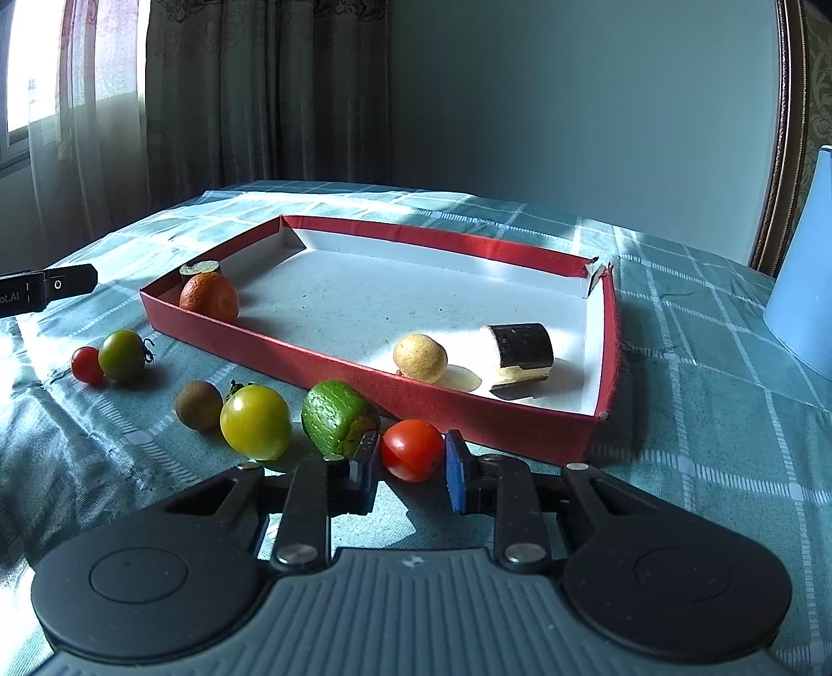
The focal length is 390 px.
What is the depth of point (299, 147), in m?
1.003
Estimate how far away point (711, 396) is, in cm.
20.4
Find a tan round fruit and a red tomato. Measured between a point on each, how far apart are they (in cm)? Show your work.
Tan round fruit: pixel (420, 358), depth ~ 20.2 cm
Red tomato: pixel (411, 444), depth ~ 13.6 cm
Gap across the image ~ 2.9 cm
Depth gap = 20.2 - 13.6 = 6.6 cm
Distance = sqrt(gap across the image**2 + depth gap**2) = sqrt(2.9**2 + 6.6**2) = 7.2 cm
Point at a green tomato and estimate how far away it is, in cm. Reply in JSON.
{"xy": [255, 421], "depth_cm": 15.7}
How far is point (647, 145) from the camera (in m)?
0.783
